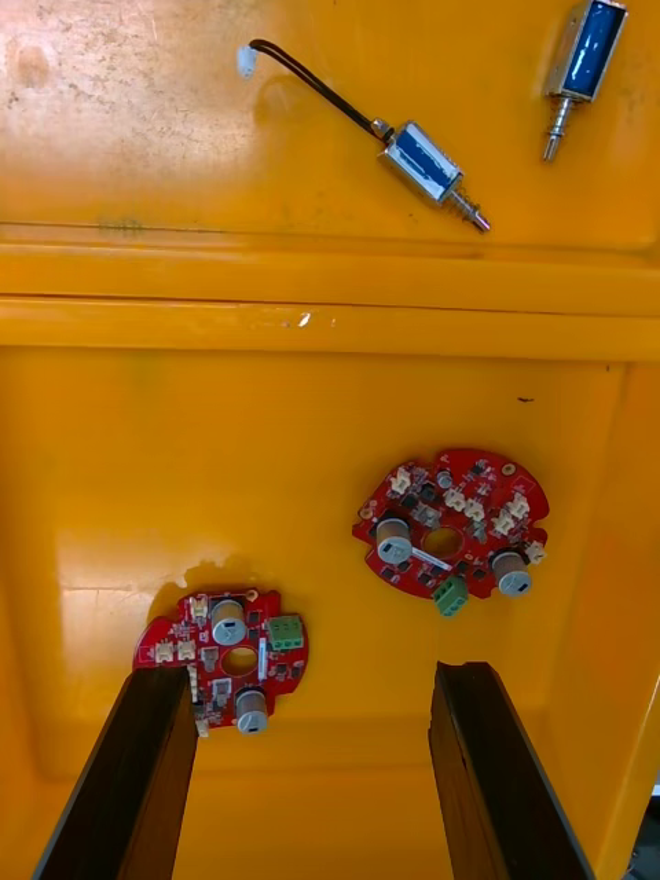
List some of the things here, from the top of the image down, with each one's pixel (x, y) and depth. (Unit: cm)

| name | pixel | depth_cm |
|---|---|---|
| red circuit board | [513, 502] | 25.4 |
| red circuit board | [183, 638] | 27.0 |

